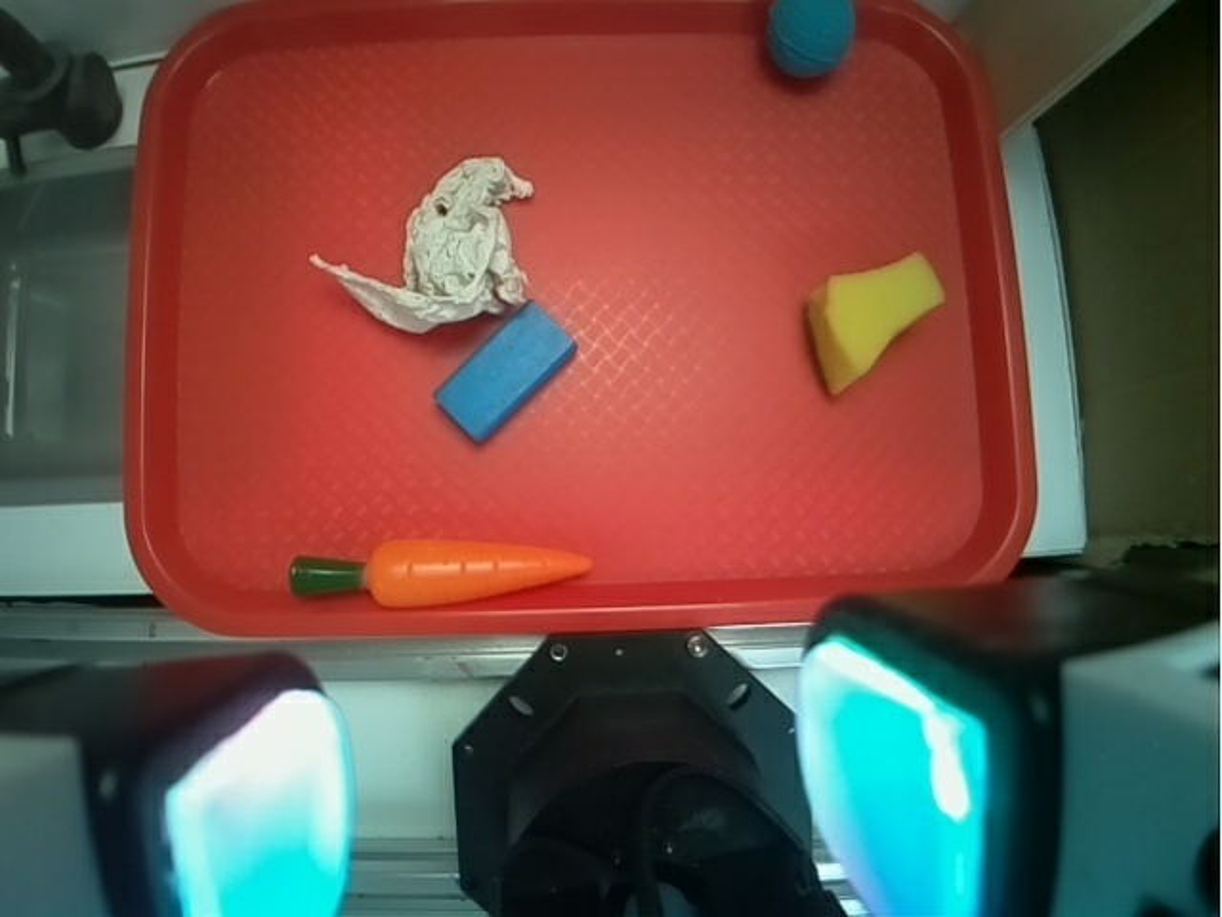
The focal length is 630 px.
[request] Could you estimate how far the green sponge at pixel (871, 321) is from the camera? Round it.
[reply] It's about 0.28m away.
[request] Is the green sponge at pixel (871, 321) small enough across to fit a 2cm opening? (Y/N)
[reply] N
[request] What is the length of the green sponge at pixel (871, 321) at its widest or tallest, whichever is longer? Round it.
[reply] It measures roughly 0.07m.
